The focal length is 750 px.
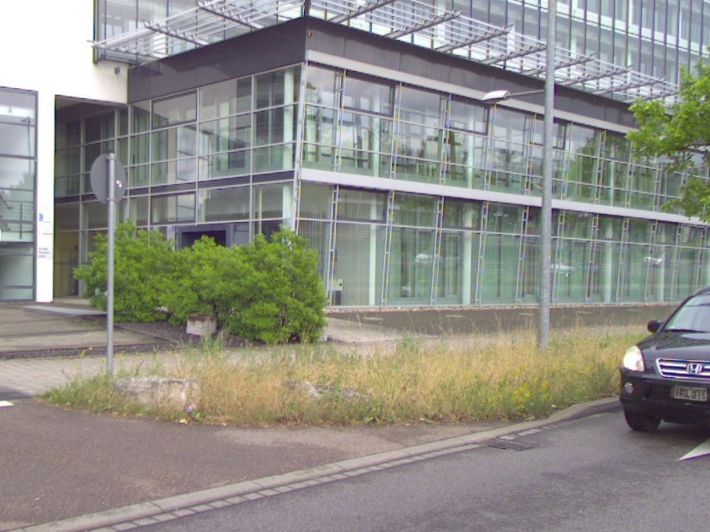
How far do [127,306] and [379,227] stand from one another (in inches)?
452

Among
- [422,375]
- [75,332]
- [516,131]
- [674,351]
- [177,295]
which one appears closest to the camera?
[674,351]

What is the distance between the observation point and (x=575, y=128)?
1331 inches

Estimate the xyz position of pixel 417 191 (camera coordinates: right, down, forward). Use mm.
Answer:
(2155, -2601, 28356)

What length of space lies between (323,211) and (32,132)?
37.3ft

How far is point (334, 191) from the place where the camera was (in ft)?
81.6

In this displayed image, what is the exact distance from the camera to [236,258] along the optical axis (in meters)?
16.1

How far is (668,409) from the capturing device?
856cm

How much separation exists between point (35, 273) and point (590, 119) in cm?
2364

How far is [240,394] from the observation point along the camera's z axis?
8.43 metres

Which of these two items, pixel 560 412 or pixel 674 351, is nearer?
pixel 674 351

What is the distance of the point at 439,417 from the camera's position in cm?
903

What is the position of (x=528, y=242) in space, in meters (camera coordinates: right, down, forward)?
(6.74, -0.89, 32.11)

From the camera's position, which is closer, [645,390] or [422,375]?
[645,390]

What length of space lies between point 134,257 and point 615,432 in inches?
515

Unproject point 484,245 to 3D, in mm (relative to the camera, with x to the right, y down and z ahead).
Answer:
(4826, -732, 30476)

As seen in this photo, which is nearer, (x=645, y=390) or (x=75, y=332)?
(x=645, y=390)

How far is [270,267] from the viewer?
17.1 meters

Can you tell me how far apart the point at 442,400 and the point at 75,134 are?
28.0 meters

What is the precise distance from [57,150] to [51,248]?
4259 mm

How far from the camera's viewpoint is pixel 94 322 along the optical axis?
57.7ft

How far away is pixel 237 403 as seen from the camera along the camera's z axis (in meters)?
8.32

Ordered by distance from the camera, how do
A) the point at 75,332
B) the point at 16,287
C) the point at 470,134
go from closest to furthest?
1. the point at 75,332
2. the point at 16,287
3. the point at 470,134
